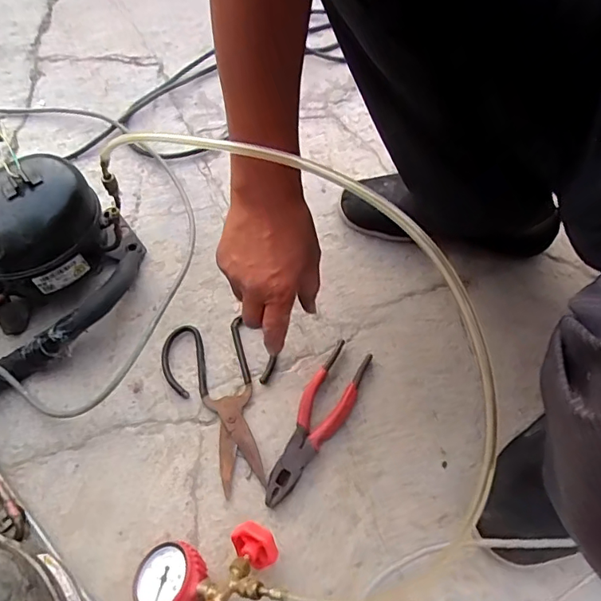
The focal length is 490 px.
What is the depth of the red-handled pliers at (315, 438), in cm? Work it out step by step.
Opposite edges: (341, 342), (268, 507)
Real span across the line of sight ≈ 19.7 cm
Span in pixels = √((341 − 268)² + (507 − 342)²) = 180 px
Depth = focal length × real span ÷ span in pixels = 490 × 19.7 ÷ 180 = 53.6 cm
